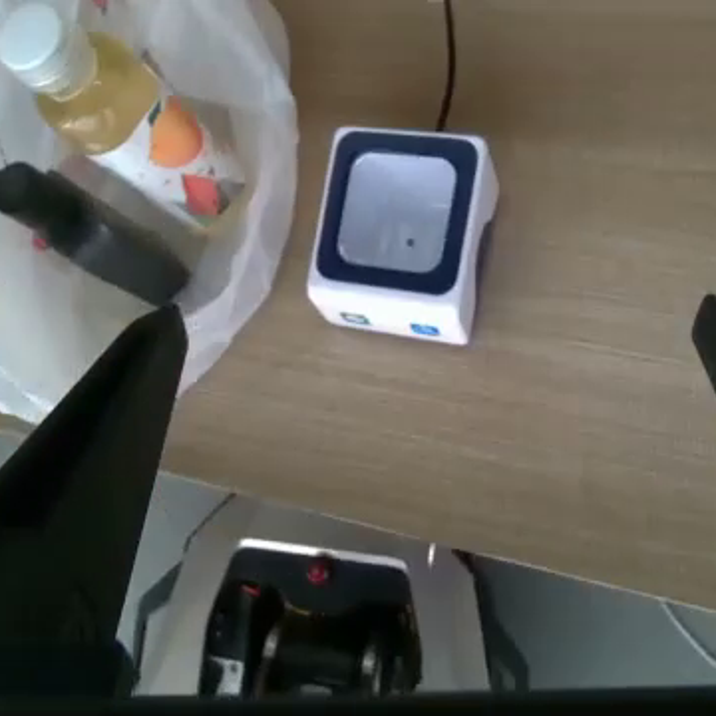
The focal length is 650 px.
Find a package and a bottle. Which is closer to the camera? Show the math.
Package: pixel (40, 315), depth: about 45.5 cm
Bottle: pixel (106, 102), depth: about 35.6 cm
Depths: 35.6 < 45.5
Closer: bottle
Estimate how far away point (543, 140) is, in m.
0.424
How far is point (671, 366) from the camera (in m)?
0.377
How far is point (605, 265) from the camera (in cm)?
39.8
